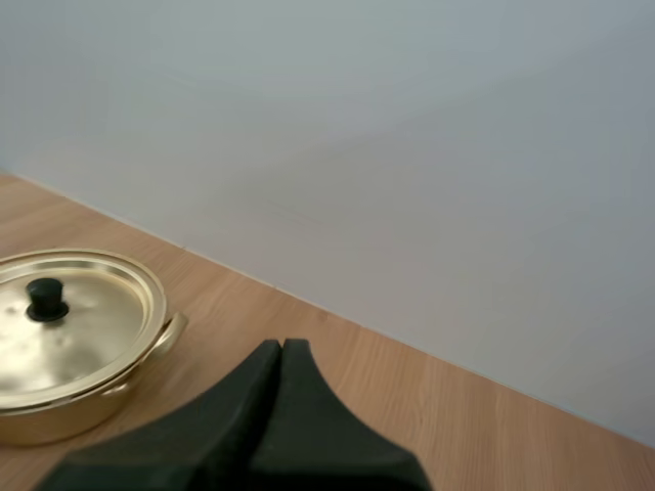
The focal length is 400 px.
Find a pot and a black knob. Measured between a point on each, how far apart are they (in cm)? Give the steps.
Pot: at (61, 414), depth ≈ 26.6 cm
Black knob: at (46, 299), depth ≈ 28.7 cm
Gap in the image plane ≈ 8.0 cm
Depth gap = 28.7 - 26.6 = 2.1 cm
Total distance = sqrt(gap in the image plane^2 + depth gap^2) = sqrt(8.0^2 + 2.1^2) = 8.3 cm
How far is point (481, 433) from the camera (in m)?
0.386
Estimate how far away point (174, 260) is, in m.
0.505
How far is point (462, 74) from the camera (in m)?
0.325
